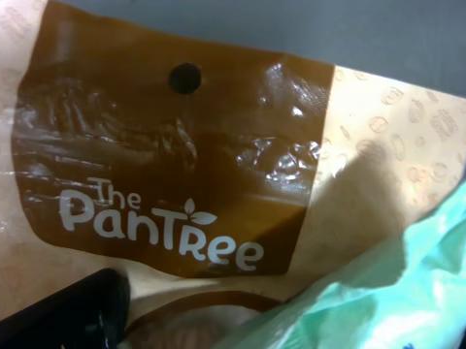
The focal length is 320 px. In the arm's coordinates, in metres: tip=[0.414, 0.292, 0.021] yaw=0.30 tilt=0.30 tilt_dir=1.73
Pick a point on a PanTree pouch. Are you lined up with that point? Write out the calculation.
PanTree pouch: at (208, 166)
Going straight down, the gripper lands at: (269, 286)
Offset right in the image: about -0.017 m
Offset up in the image: about 0.038 m
Image right, in the arm's axes = (cos(yaw), sin(yaw)) = (cos(0.30), sin(0.30)) = (0.955, 0.296)
Image up, in the arm's axes = (-sin(yaw), cos(yaw)) = (-0.296, 0.955)
Move = offset right * image right + offset up * image up = -0.017 * (0.955, 0.296) + 0.038 * (-0.296, 0.955) = (-0.027, 0.031) m
Target = tip + move = (0.414, 0.292) + (-0.027, 0.031) = (0.387, 0.323) m
Length of the move = sqrt((-0.027)^2 + 0.031^2) = 0.041 m
Lined up (within 0.02 m)? 0.041 >= 0.02, so no
